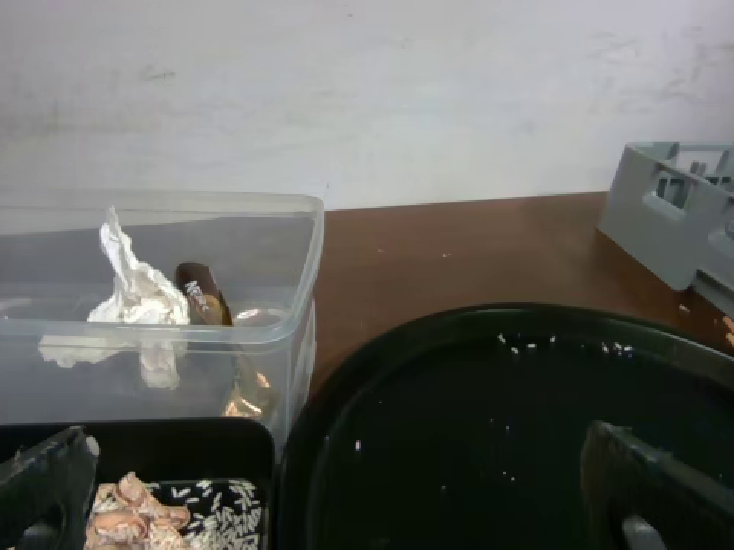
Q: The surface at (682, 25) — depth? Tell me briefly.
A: Close to 64.0 centimetres.
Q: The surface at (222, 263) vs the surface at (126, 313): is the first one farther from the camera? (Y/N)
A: Y
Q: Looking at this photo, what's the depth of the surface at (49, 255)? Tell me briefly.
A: Estimated at 42.0 centimetres.
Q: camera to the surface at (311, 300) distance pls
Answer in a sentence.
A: That's 29.9 centimetres.
